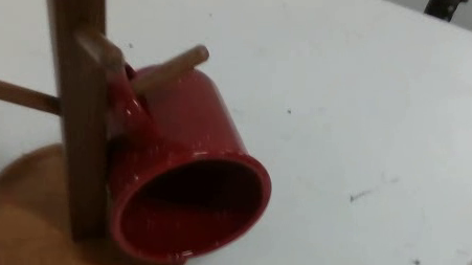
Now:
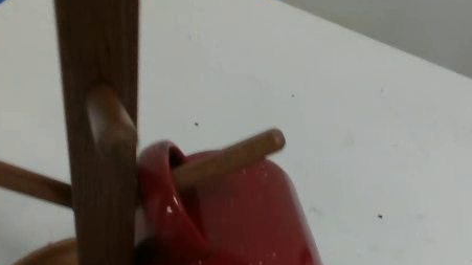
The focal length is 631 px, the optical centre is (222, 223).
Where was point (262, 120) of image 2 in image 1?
[185, 38]
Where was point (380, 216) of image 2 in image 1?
[289, 111]
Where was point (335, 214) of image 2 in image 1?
[253, 112]
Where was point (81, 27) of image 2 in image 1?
out of view
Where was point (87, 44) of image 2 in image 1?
out of view
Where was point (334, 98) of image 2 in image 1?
[245, 14]
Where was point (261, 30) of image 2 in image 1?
out of view
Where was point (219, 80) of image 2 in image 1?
[145, 4]
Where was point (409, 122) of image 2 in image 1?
[308, 30]
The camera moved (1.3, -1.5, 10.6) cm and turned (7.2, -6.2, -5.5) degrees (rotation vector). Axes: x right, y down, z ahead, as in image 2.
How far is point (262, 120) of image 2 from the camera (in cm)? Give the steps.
Same point in image 1: (185, 38)
Lens distortion: small
With the camera's turn undone = (185, 38) rotated by (-7.2, 6.2, 5.5) degrees = (267, 122)
Parallax in x = 267 - 262 = 5 px, too small to triangulate
Estimated depth ≈ 49.4 cm
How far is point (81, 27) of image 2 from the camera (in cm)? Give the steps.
Same point in image 1: out of view, so can't triangulate
Estimated depth ≈ 17.9 cm
